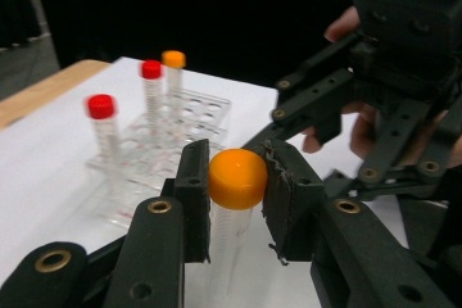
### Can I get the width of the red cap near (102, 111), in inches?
0.7 inches.

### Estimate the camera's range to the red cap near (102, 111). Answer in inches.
7.9 inches.

